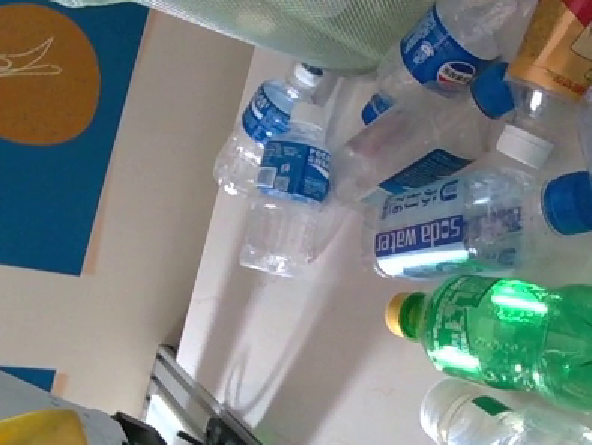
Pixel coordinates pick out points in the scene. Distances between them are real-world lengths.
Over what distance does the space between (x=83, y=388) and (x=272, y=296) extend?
1.144 feet

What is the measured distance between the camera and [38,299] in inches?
29.75

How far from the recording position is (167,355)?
2.667 ft

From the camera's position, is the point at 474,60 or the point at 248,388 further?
the point at 248,388

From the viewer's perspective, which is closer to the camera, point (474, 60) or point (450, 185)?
point (450, 185)

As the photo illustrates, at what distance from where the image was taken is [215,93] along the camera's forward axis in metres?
0.82

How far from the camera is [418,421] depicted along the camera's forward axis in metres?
0.40

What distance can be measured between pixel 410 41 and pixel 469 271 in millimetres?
169

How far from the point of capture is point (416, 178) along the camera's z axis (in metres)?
0.41

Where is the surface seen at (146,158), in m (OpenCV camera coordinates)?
(-0.193, -0.083, 0.794)

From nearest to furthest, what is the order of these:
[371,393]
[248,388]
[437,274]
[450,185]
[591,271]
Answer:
[591,271] < [450,185] < [437,274] < [371,393] < [248,388]

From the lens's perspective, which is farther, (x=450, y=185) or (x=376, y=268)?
(x=376, y=268)

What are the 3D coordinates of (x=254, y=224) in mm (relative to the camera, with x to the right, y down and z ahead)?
(-37, 2, 552)

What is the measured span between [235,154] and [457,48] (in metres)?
0.30

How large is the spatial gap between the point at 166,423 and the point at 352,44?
541 mm

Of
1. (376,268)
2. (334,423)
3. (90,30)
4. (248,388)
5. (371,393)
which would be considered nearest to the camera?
(376,268)

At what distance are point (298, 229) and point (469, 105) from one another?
0.721ft

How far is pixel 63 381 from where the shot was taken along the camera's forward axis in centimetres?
78.5

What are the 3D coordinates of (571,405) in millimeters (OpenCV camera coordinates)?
(130, 87, 266)

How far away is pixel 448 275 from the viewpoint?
36.9 cm

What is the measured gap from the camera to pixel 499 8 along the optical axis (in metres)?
0.36

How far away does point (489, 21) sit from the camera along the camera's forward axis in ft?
1.20

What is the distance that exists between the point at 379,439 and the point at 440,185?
201 millimetres
